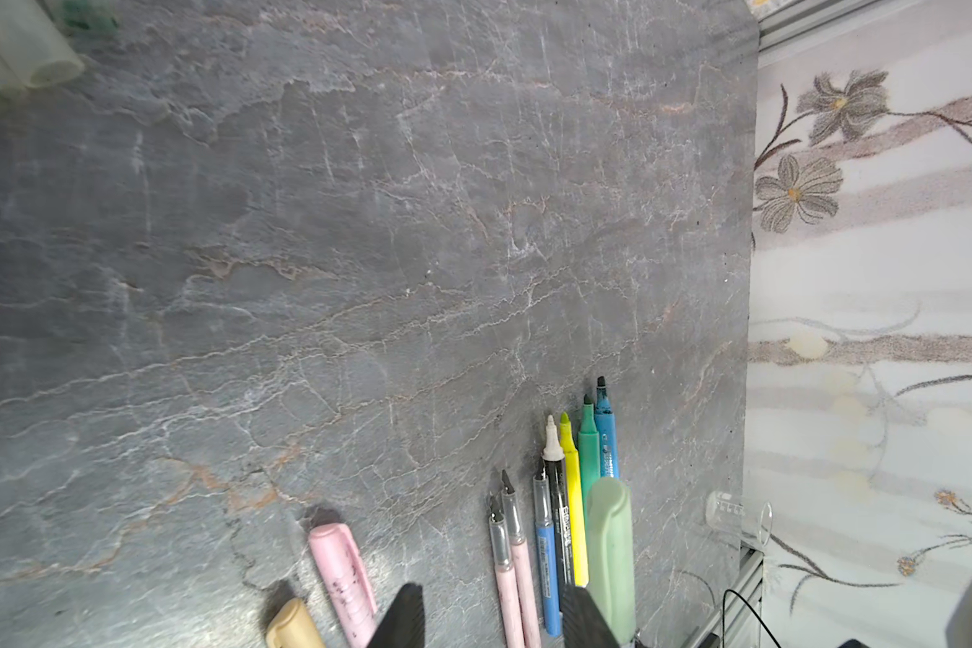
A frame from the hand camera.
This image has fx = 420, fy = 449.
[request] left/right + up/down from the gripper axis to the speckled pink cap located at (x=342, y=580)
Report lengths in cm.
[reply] It's 6 cm to the left and 6 cm down in the gripper's frame.
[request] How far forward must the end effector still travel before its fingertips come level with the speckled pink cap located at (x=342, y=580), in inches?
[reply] Approx. 2 in.
